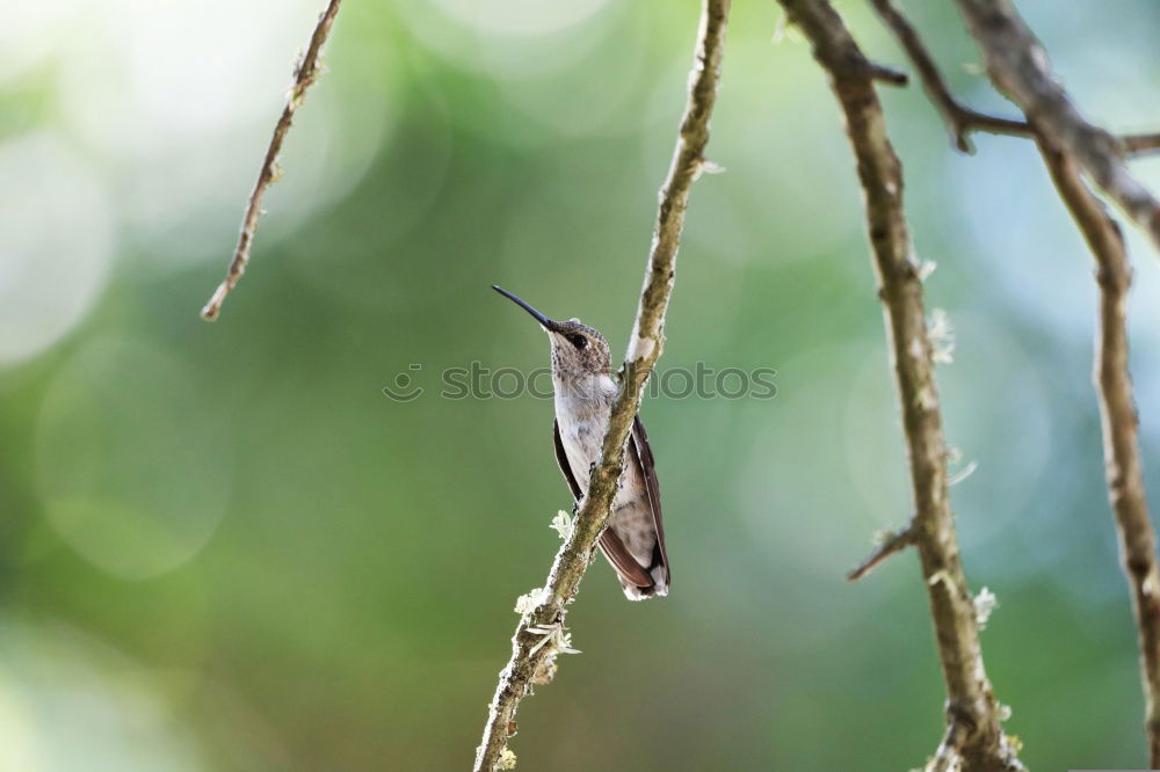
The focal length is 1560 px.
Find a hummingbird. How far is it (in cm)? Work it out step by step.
Position in the image: (585, 444)
Edge pixels: (497, 286), (657, 595)
Size in the image = √((657 - 497)² + (595 - 286)²) = 348 px
Real size ≈ 9.2 cm
Depth = focal length · real size / size in the image = 1560 · 9.2 / 348 = 41.2 cm
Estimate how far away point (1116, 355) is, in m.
0.201
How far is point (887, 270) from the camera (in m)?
0.208
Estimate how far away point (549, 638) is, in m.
0.269
